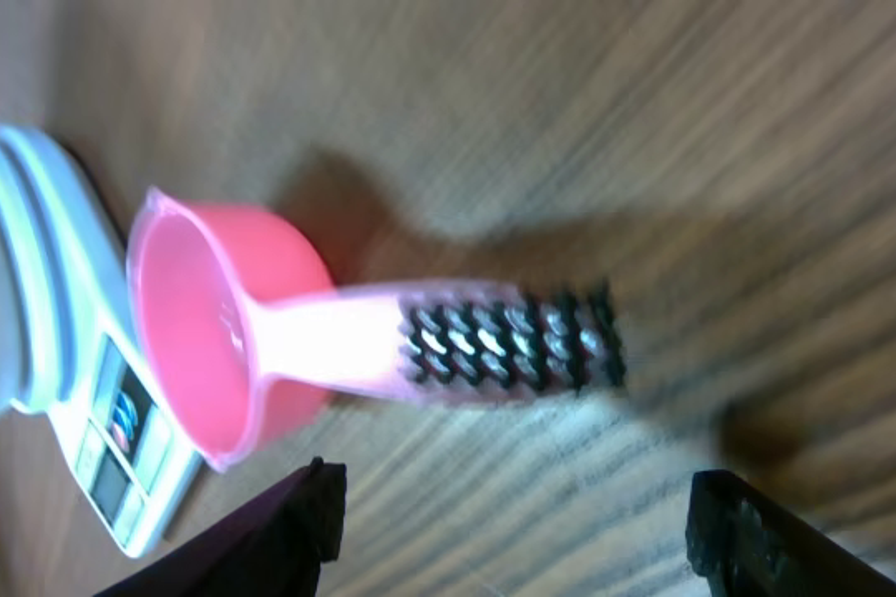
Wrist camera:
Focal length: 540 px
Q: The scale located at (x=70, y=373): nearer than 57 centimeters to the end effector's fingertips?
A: Yes
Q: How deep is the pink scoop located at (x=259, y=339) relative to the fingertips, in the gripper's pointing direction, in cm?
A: 3.7 centimeters forward.
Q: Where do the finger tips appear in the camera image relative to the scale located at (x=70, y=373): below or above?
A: The finger tips appear below the scale located at (x=70, y=373) in the camera image.
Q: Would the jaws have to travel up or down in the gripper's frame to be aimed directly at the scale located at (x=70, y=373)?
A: Move the gripper down.
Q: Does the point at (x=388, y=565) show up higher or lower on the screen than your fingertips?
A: The point at (x=388, y=565) is lower in the image.
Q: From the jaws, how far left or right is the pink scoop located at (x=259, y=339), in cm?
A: Something like 6.0 centimeters to the left.
